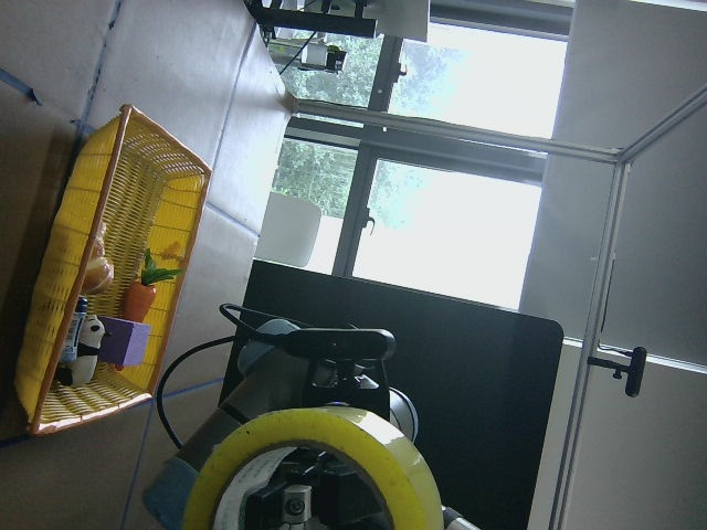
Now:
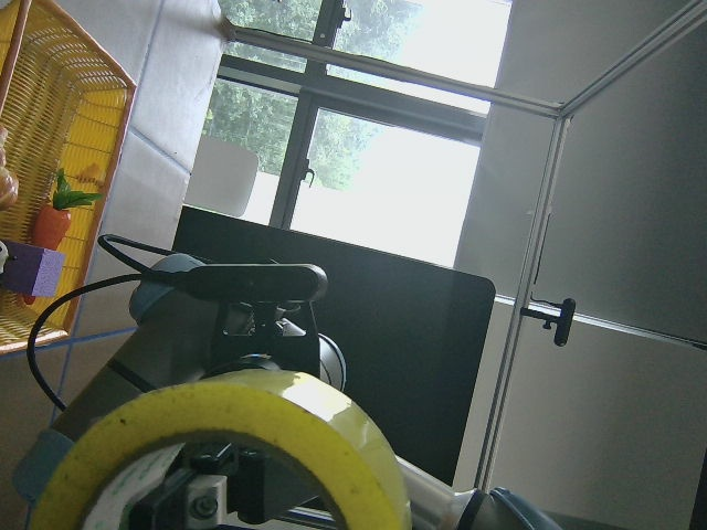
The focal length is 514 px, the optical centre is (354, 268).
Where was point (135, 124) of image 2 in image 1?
[210, 199]
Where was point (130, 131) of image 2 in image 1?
[206, 207]
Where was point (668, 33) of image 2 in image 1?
out of view
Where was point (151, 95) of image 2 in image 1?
[224, 172]
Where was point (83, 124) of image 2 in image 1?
[167, 208]
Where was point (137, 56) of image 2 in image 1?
[212, 141]
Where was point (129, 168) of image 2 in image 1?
[205, 238]
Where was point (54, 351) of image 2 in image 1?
[139, 412]
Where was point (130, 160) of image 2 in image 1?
[206, 232]
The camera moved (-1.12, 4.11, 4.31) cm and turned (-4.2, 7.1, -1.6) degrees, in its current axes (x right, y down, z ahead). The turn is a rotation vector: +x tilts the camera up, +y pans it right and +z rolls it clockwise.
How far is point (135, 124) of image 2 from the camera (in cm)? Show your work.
In image 1: (210, 199)
Lens distortion: small
Corrected for the turn = (210, 199) rotated by (4.2, -7.1, 1.6) degrees = (139, 151)
Shift in y = 151 - 124 = 27 px
Pixels from centre = 151 - 268 = -117 px
Depth = (focal length * move down - pixels from centre * move ahead) / shift = (514 * 4.11 - (-117) * 4.31) / 27 = (2112.54 - (-504.27)) / 27 = 2616.81 / 27 = 96.9 cm
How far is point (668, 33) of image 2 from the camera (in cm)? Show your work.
In image 1: out of view, so can't triangulate
Estimated depth ≈ 97.5 cm
